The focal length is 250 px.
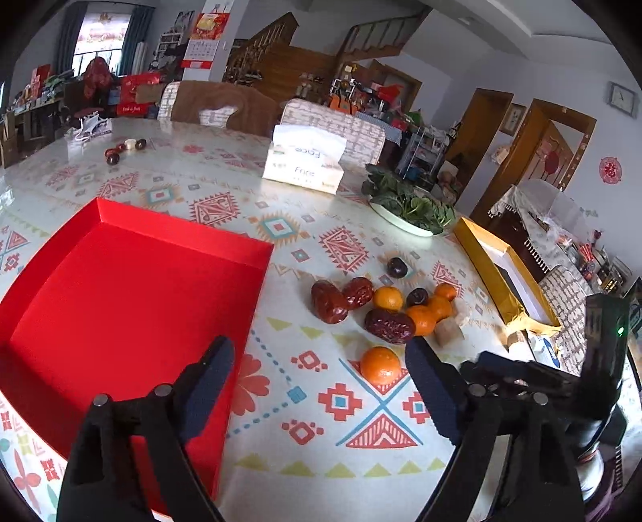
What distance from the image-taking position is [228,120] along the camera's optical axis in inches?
28.83

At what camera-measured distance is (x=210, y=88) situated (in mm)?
659

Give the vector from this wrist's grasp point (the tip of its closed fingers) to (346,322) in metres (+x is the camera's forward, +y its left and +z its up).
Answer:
(0.110, -0.027, -0.016)

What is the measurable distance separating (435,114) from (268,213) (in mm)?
5133

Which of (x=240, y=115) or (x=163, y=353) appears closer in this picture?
(x=163, y=353)

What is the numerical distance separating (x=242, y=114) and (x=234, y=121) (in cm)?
3.8

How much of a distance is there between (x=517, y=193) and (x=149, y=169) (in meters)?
2.073

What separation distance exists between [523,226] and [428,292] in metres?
1.592

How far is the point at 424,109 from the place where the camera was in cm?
375.5

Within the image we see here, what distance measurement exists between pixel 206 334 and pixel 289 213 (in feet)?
0.743

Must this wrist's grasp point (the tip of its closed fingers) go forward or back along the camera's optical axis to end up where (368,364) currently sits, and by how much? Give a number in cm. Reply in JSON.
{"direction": "forward", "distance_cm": 5.9}

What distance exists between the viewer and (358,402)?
7.06 inches

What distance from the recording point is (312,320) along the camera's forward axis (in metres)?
0.228

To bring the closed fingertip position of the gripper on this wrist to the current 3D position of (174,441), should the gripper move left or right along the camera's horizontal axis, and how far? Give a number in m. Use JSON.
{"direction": "left", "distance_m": 0.038}

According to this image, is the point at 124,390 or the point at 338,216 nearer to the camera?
the point at 124,390

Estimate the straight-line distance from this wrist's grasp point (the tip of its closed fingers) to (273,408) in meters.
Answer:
0.078

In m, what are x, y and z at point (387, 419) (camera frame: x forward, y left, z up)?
(0.175, -0.057, -0.124)

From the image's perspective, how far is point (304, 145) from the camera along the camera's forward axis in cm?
40.3

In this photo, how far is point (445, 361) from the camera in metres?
0.240

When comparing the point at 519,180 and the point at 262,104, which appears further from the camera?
the point at 519,180

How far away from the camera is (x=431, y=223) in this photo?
422 millimetres

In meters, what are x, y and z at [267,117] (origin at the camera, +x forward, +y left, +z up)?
(0.773, 0.194, 0.567)

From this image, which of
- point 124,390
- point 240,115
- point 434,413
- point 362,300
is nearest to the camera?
point 434,413

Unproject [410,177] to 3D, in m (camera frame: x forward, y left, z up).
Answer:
(3.579, -1.451, 1.492)

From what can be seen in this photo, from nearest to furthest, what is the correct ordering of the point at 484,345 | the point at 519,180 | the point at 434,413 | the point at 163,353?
the point at 434,413, the point at 163,353, the point at 484,345, the point at 519,180

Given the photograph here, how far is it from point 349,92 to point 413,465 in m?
3.037

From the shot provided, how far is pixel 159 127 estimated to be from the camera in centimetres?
49.8
